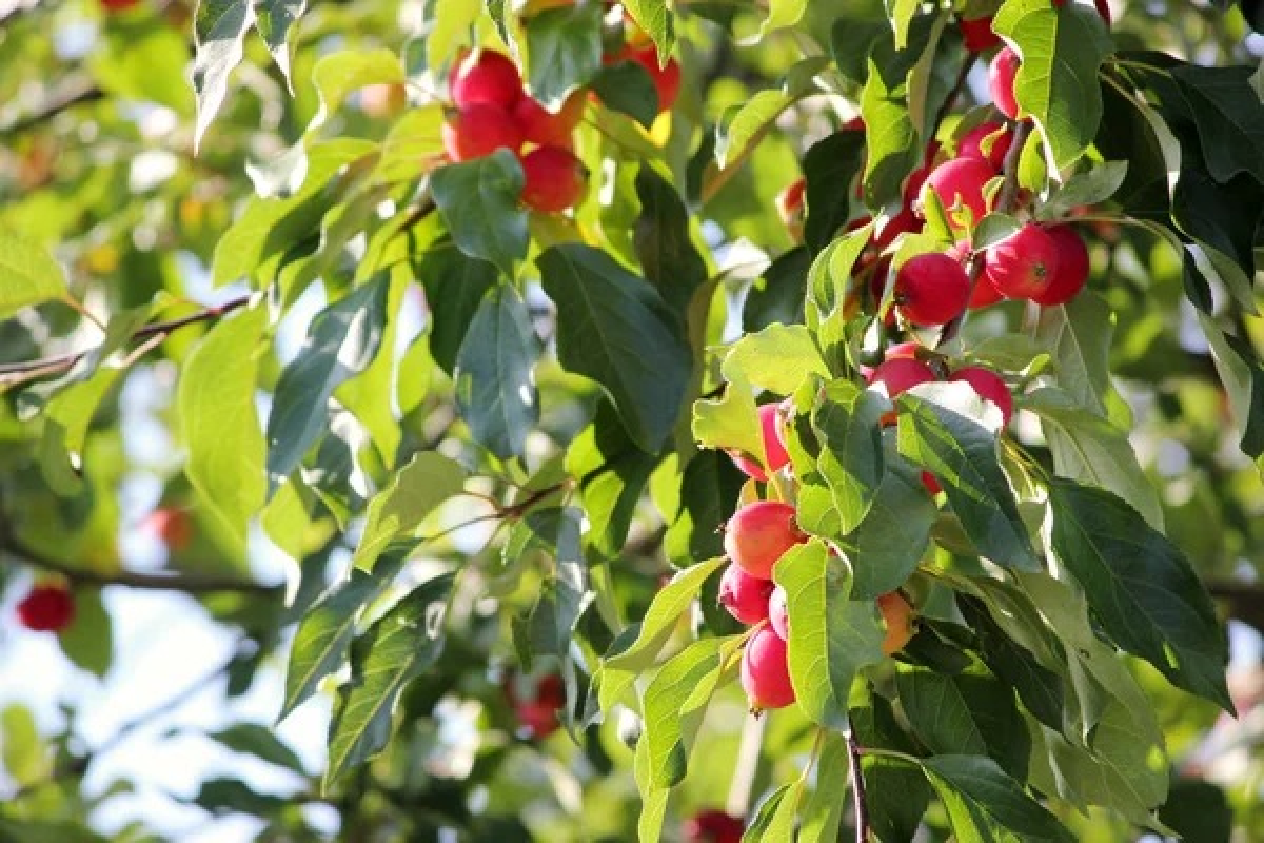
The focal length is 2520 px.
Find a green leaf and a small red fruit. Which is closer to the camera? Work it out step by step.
Green leaf: pixel (226, 422), depth ≈ 89.8 cm
Small red fruit: pixel (765, 671), depth ≈ 68.7 cm
Depths: 68.7 < 89.8
Closer to the camera: small red fruit
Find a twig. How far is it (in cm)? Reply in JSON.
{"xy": [1001, 207], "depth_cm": 74.6}
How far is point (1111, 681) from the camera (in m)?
0.688
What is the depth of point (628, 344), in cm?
82.5
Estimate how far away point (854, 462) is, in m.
0.633
